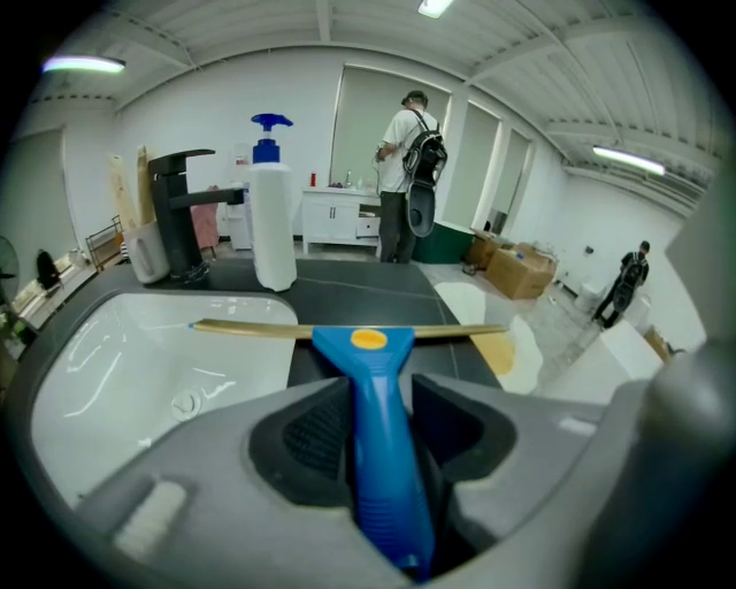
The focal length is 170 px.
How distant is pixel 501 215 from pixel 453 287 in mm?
3039

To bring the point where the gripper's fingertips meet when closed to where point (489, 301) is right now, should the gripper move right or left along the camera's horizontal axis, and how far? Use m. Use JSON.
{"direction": "right", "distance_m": 0.838}

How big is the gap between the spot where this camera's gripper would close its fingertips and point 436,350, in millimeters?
78

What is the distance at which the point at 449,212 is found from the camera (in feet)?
8.482

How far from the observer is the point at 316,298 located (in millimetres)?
214

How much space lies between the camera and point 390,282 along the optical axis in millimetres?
267

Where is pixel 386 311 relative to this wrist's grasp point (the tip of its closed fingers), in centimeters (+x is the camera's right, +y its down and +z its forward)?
(0.7, -3.0, 10.3)

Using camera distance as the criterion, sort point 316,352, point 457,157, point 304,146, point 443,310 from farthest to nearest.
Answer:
point 457,157 > point 304,146 > point 443,310 > point 316,352

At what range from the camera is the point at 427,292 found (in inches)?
10.20

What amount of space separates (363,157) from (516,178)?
291.5cm

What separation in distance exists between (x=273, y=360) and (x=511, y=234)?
13.376 ft

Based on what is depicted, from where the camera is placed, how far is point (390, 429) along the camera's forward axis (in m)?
0.074

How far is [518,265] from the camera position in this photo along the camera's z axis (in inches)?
68.19

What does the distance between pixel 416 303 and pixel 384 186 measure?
143.6 centimetres

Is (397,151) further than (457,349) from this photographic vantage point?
Yes

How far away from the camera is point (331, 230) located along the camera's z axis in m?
1.900

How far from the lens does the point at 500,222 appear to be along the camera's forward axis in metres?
2.974

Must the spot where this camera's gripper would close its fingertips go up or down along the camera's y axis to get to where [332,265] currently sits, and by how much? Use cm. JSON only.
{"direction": "up", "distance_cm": 9.9}

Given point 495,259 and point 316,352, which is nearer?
point 316,352

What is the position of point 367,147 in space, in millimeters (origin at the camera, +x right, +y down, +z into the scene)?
(-95, -1872, 1864)

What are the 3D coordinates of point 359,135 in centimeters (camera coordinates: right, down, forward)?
(-19.5, -199.5, 175.2)

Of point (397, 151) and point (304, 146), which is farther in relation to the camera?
point (304, 146)

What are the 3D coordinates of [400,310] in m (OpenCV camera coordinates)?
(0.033, 0.022, 0.218)

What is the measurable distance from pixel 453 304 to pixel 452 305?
0.015m

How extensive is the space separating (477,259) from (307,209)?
7.616 ft

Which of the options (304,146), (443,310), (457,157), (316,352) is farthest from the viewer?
(457,157)

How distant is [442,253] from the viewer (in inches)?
88.06
